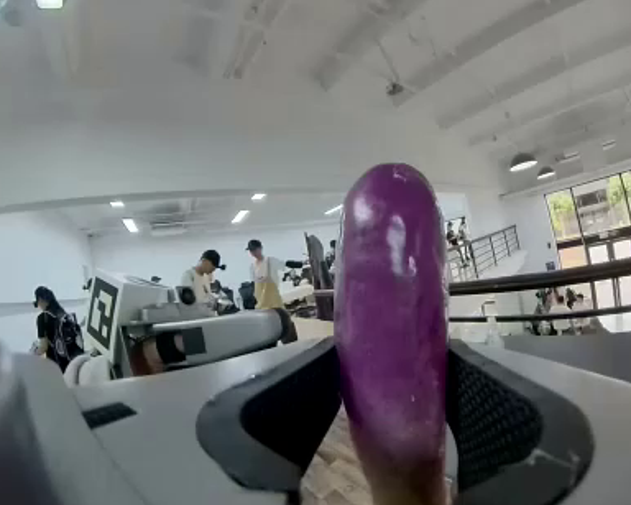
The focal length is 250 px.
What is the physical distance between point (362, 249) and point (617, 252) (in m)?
8.40

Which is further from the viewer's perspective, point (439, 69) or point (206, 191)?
point (439, 69)

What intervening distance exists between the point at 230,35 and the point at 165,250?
528.5 centimetres

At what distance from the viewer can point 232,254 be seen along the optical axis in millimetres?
6342

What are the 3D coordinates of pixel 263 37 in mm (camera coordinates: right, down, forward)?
(-608, -1901, 1845)

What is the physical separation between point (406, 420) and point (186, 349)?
0.16 m

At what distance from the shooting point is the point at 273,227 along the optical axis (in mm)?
6228

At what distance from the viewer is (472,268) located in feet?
16.46

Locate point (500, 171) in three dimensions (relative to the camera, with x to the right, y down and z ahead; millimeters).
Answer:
(4959, -2171, 5241)

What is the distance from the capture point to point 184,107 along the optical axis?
2164mm

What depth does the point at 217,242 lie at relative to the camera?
251.81 inches

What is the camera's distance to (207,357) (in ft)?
0.58

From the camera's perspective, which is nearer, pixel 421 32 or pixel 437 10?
pixel 437 10

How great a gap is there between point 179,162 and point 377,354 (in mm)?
2537

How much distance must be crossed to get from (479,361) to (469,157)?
636.8cm

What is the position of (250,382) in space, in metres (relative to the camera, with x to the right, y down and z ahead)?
(-0.020, 0.038, 0.072)

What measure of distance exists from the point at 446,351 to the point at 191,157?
258.3 centimetres

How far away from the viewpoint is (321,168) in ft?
9.71

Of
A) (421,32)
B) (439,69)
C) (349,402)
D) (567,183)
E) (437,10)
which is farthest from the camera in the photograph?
(567,183)

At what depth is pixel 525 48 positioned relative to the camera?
1.98 meters

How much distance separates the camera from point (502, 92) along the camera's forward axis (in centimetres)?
298.0

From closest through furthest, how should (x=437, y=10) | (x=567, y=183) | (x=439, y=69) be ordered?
(x=437, y=10) → (x=439, y=69) → (x=567, y=183)

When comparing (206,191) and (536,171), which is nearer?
(206,191)
